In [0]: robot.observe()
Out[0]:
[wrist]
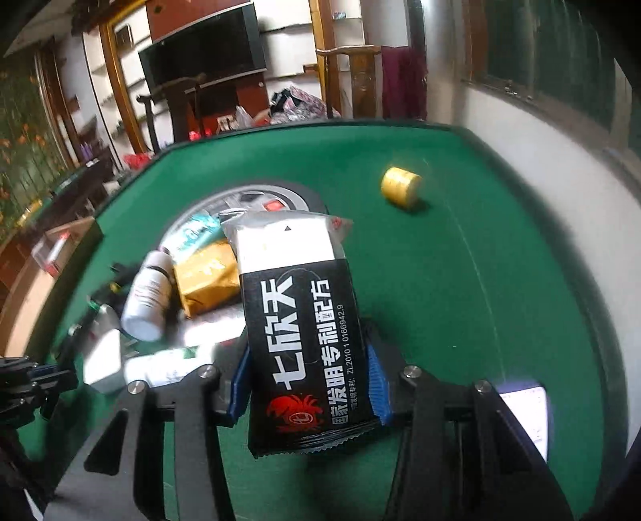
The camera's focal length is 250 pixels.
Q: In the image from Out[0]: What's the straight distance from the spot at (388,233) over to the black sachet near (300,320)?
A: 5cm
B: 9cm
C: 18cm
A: C: 18cm
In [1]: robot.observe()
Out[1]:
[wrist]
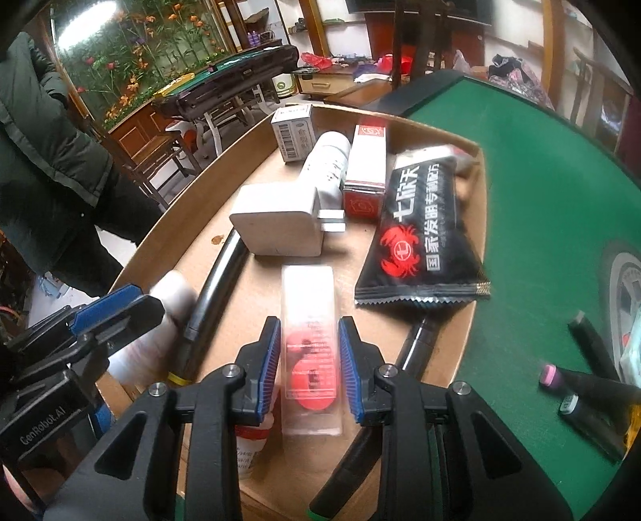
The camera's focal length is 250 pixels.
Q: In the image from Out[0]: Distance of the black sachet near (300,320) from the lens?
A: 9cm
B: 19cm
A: A: 9cm
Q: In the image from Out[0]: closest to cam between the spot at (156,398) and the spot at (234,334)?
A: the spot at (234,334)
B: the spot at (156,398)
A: B: the spot at (156,398)
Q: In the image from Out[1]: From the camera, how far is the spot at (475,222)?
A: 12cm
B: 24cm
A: A: 12cm
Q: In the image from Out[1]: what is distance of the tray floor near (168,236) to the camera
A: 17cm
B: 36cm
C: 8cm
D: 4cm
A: A: 17cm
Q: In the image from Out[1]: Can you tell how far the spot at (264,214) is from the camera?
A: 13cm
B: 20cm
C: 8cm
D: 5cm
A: A: 13cm
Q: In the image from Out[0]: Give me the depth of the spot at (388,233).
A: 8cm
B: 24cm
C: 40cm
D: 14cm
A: B: 24cm
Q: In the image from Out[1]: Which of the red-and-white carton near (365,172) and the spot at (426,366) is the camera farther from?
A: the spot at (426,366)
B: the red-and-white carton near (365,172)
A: B: the red-and-white carton near (365,172)
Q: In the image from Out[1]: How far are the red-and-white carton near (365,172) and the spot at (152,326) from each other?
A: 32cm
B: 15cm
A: B: 15cm
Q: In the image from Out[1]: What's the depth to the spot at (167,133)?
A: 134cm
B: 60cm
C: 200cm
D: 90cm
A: A: 134cm
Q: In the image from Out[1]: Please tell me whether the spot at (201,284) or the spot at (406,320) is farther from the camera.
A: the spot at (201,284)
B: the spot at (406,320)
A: A: the spot at (201,284)
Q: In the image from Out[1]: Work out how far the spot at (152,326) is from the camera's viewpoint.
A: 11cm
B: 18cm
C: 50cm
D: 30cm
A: A: 11cm
